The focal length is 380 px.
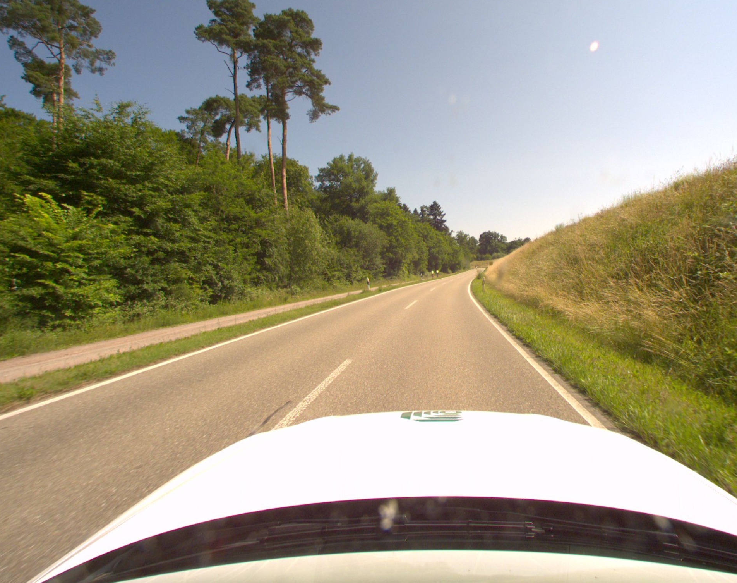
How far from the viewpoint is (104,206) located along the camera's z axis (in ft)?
62.1

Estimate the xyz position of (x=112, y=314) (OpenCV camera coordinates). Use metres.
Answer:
(-9.36, 0.78, 15.85)

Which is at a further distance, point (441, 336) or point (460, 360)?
point (441, 336)

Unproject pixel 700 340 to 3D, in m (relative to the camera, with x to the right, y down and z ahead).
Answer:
(5.36, 0.81, 5.35)

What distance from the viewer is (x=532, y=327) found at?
8.10 m

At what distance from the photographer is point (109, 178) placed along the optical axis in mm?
18927

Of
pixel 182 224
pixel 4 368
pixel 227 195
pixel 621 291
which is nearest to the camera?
pixel 621 291

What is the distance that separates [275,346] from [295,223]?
25.7 metres

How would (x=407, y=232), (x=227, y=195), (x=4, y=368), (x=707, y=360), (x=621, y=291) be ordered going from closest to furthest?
(x=707, y=360)
(x=621, y=291)
(x=4, y=368)
(x=227, y=195)
(x=407, y=232)

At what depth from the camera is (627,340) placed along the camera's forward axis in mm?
6822

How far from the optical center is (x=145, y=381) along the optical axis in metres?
5.80

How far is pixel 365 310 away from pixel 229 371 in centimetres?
880

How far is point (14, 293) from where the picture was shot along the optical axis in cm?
1425

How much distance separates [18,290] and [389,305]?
42.1 feet

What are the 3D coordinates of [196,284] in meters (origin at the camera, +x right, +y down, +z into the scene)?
(-8.49, -0.43, 20.77)

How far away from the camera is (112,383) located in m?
5.86

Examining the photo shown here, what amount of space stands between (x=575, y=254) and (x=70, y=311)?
64.3 ft

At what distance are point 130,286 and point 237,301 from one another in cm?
483

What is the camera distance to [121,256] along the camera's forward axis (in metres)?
17.4

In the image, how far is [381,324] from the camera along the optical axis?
423 inches

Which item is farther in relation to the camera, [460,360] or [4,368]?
[4,368]

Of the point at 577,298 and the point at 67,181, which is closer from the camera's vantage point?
the point at 577,298

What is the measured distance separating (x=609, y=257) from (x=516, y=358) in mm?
9434
